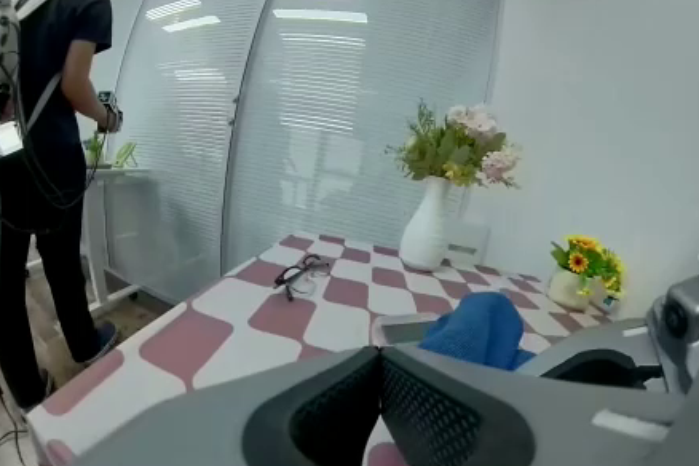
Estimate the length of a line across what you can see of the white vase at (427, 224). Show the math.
True size ≈ 8.1 cm
Edges: (410, 220), (448, 229)
Size in pixels = √((448 - 410)² + (229 - 220)²) = 39 px
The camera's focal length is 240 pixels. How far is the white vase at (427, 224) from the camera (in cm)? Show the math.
Depth = focal length × true size / size in pixels = 240 × 8.1 / 39 = 49.8 cm
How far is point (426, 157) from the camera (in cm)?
45.3
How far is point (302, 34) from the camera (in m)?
0.854
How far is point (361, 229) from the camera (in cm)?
101.6
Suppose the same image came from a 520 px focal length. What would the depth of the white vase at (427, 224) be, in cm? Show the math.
Depth = focal length × true size / size in pixels = 520 × 8.1 / 39 = 108.0 cm
